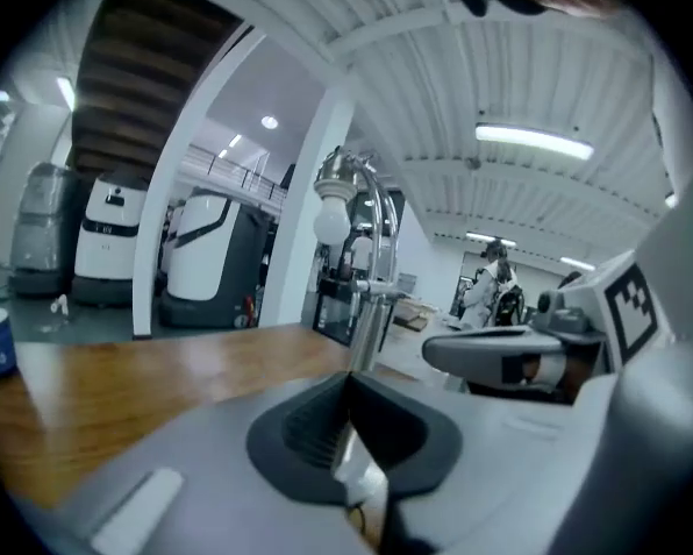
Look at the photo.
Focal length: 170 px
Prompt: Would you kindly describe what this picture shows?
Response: A wide-angle view from a gripper shows a metal stand with a light bulb in front of a wooden table, in a bright indoor space with large machines and people in the background.

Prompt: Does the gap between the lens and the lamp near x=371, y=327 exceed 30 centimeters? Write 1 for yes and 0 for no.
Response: 0

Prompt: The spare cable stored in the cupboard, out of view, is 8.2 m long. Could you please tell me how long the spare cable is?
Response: The spare cable is 8.2 m long.

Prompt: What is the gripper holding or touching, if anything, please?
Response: A metal lamp stand

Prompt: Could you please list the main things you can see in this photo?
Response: There is a light bulb in a metal lamp fitting, a wooden tabletop, several large white and dark machines, ceiling lights, white pillars, a black-and-white marker and people in the background.

